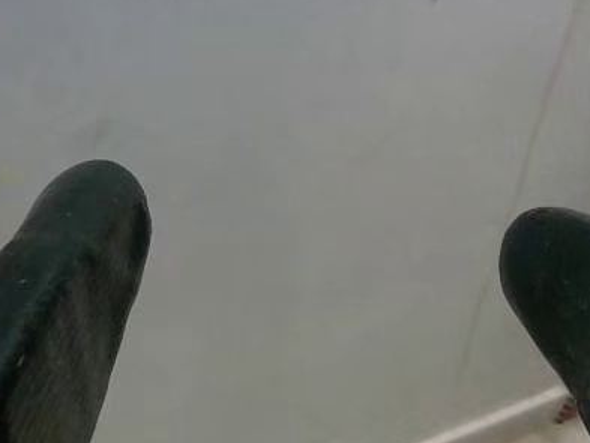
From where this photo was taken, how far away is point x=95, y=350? 8.0 cm.
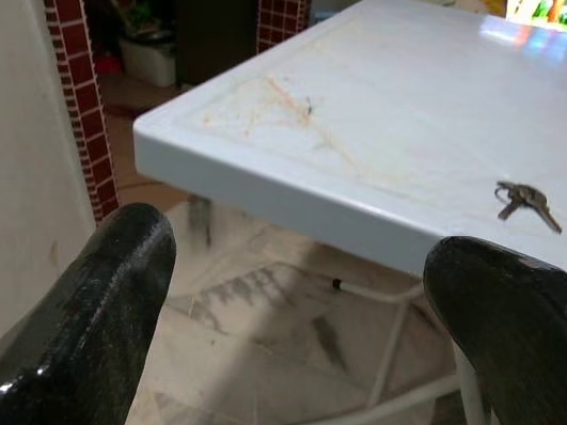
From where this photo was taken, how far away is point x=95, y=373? 6.2 cm.
